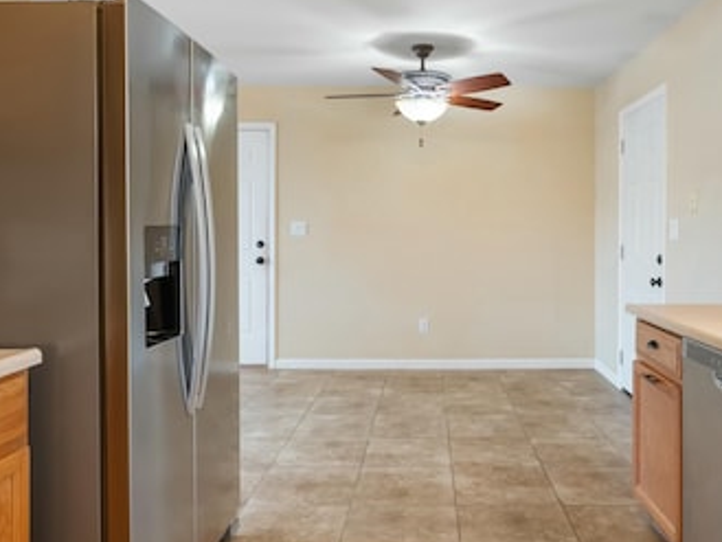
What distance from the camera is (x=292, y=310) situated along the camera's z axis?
5.34 meters

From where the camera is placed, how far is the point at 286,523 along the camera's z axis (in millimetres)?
2645

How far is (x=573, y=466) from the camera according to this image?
3.07 m

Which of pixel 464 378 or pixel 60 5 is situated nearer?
pixel 60 5

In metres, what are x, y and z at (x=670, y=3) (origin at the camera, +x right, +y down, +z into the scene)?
(1.60, -1.38, 2.94)

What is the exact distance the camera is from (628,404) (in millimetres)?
4050

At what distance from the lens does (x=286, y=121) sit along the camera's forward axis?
520 cm

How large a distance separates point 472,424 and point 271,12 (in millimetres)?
2648

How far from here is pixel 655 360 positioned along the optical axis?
6.81 ft

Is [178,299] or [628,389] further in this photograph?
[628,389]

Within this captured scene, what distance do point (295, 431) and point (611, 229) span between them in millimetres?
2748

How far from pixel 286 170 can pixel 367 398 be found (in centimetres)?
202

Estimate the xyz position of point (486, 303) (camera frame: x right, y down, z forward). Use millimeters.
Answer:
(1078, 269, 5171)

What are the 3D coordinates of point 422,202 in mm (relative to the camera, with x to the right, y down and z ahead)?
(537, -579, 5141)

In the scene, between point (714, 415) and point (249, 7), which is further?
point (249, 7)

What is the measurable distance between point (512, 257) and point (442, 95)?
1.86 m

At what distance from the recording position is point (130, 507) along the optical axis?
168cm

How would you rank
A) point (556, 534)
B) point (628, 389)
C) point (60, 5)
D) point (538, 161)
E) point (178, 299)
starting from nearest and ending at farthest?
1. point (60, 5)
2. point (178, 299)
3. point (556, 534)
4. point (628, 389)
5. point (538, 161)

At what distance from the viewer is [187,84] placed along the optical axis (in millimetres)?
1936

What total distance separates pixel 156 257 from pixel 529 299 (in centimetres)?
391

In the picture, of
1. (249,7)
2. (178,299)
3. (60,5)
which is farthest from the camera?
(249,7)

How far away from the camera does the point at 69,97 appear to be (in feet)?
5.24

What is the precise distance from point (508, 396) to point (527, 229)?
4.82ft
